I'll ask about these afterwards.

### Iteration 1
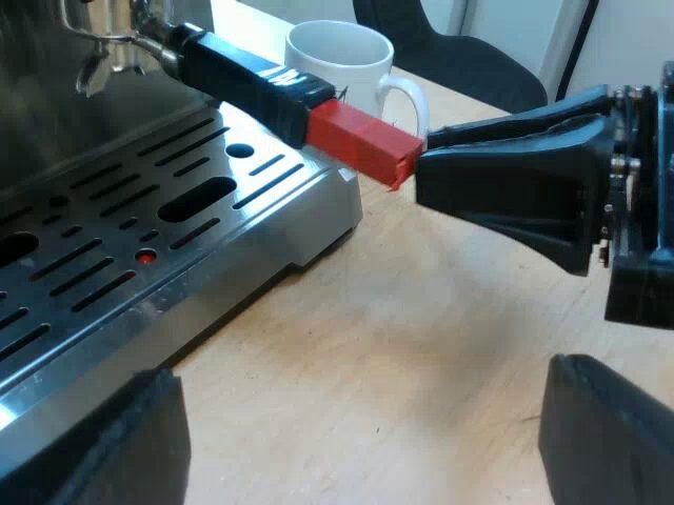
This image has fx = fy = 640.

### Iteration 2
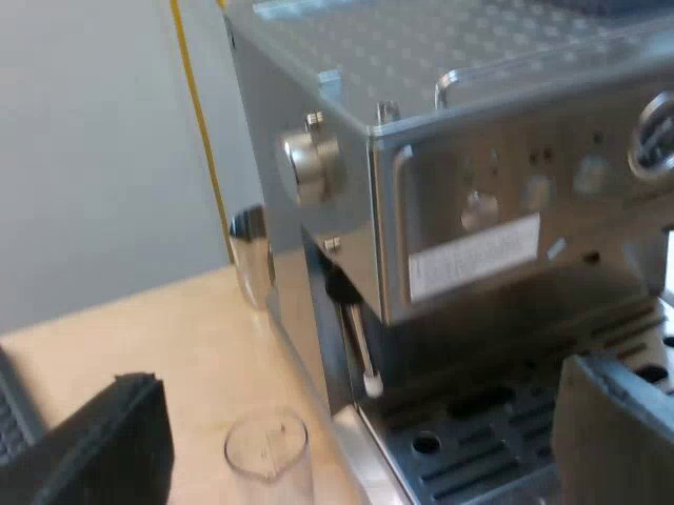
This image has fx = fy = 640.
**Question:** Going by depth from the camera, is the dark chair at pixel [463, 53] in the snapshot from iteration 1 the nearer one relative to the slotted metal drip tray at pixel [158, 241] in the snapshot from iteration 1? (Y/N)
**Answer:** N

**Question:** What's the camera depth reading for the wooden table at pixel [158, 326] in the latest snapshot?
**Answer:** 68 cm

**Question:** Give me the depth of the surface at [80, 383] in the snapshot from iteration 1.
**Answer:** 28 cm

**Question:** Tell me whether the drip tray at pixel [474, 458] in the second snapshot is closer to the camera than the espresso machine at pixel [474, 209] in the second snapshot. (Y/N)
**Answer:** N

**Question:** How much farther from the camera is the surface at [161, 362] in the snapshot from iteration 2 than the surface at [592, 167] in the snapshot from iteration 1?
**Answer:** 41 cm

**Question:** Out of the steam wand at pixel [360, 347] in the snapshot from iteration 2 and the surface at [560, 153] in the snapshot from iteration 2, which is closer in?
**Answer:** the surface at [560, 153] in the snapshot from iteration 2

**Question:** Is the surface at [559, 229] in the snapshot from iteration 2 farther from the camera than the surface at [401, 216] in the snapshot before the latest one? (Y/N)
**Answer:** N

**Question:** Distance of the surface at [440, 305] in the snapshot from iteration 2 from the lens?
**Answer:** 31 cm

